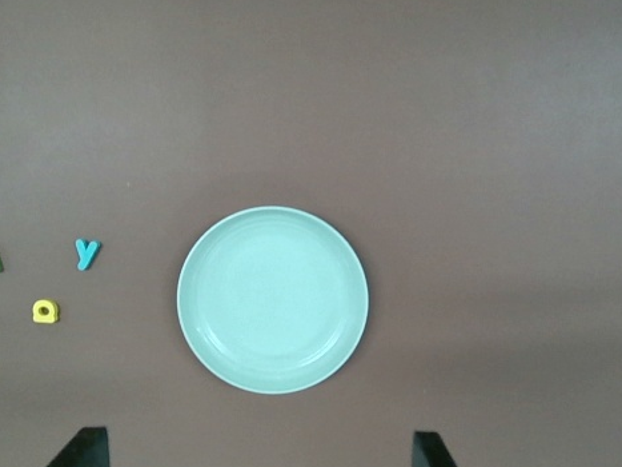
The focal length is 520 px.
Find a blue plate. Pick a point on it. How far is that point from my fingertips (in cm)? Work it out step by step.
Where the fingertips would meet: pixel (265, 442), depth ~ 16.4 cm
Blue plate: pixel (273, 299), depth ~ 55.6 cm
Ahead = object depth - fingertip depth = 55.6 - 16.4 = 39.2 cm
Right of the fingertips ~ -1.6 cm
Down from the fingertips ~ -1.1 cm
Straight-line distance = sqrt(ahead**2 + right**2 + down**2) = sqrt(39.2**2 + (-1.6)**2 + (-1.1)**2) = 39.2 cm
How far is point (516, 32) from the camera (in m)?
0.521
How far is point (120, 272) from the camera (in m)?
0.559
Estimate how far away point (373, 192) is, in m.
0.544
